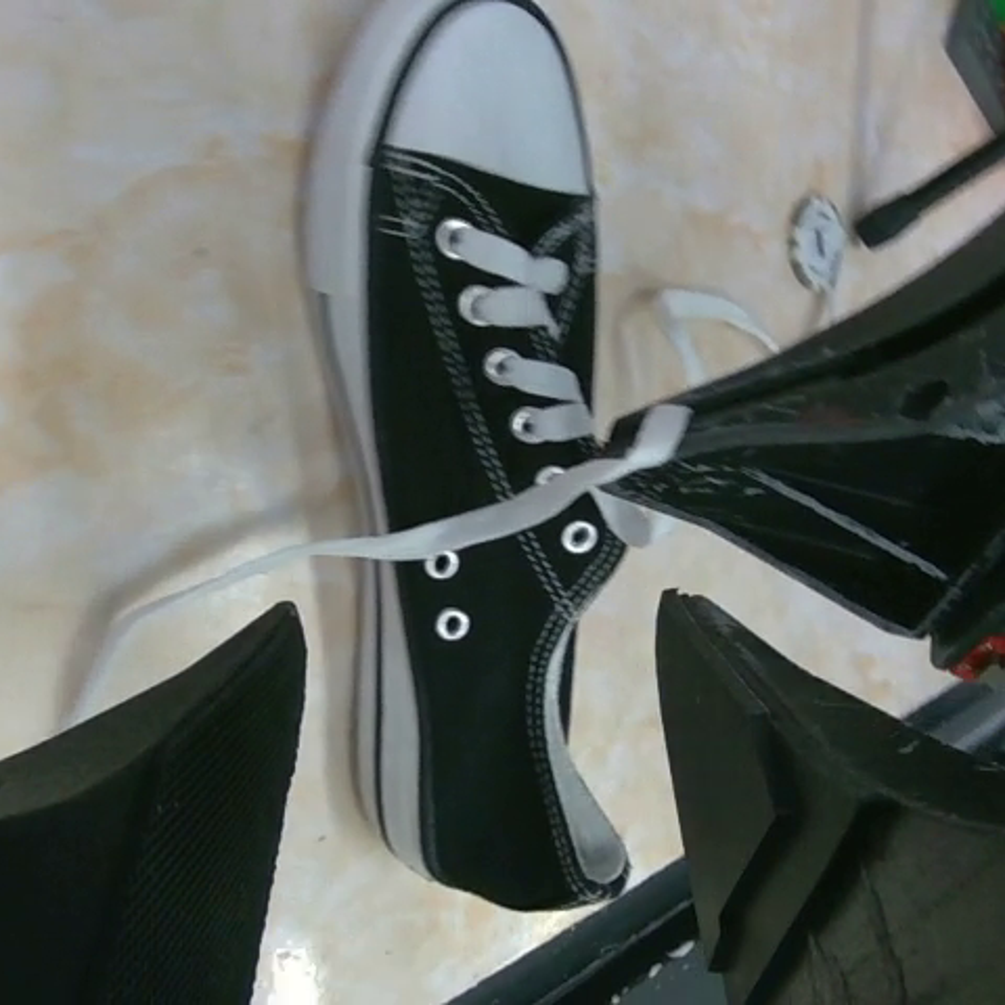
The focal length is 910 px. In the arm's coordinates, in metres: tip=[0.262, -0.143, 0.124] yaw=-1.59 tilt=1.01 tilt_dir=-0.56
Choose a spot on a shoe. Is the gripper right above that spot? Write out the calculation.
Shoe: pixel (449, 214)
Spot straight below the gripper: (220, 556)
Error right in the picture ≈ 0.041 m
Error up in the picture ≈ 0.086 m
Picture right, in the arm's axes = (cos(yaw), sin(yaw)) = (cos(-1.59), sin(-1.59)) = (-0.019, -1.000)
Picture up, in the arm's axes = (-sin(yaw), cos(yaw)) = (1.000, -0.019)
Move = error right × picture right + error up × picture up = 0.041 × (-0.019, -1.000) + 0.086 × (1.000, -0.019) = (0.085, -0.043) m
Goal = tip + move = (0.262, -0.143) + (0.085, -0.043) = (0.347, -0.186) m
Length of the move = √(0.085² + (-0.043)²) = 0.095 m
Lined up (within 0.02 m)? 0.095 ≥ 0.02, so no
